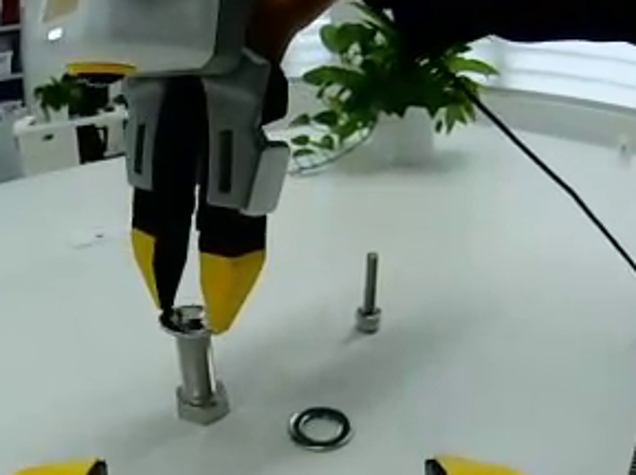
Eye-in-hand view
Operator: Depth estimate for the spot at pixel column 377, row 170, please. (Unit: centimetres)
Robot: 93.4 centimetres
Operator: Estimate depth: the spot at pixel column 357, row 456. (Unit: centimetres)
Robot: 23.0 centimetres
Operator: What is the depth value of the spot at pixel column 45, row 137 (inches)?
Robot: 101.1 inches
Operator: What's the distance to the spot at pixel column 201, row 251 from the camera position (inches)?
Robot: 8.3 inches
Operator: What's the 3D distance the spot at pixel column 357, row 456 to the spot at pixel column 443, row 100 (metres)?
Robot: 0.844 metres
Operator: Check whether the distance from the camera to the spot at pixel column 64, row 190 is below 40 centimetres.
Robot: no
